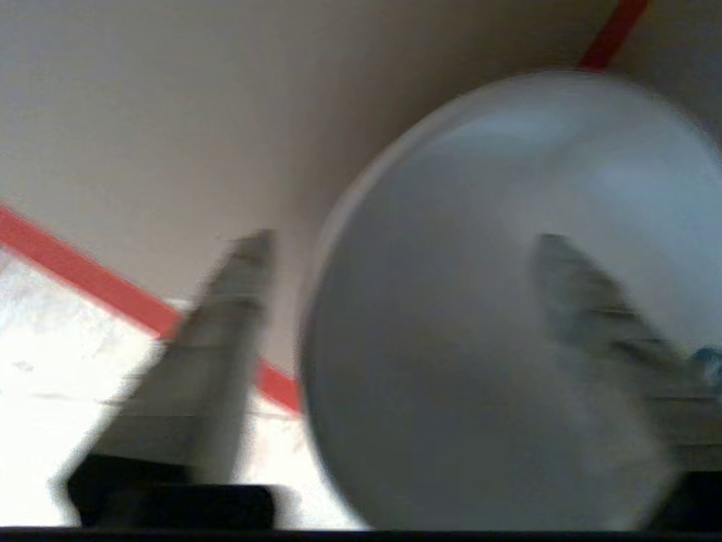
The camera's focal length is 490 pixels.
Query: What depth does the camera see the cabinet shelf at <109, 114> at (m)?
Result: 0.129 m
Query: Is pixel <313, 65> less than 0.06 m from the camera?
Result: No
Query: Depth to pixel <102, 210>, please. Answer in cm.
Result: 13.3 cm
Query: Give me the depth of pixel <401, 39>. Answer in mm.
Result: 146 mm
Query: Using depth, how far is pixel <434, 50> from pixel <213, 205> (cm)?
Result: 8.1 cm
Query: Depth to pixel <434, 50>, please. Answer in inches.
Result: 5.8 in
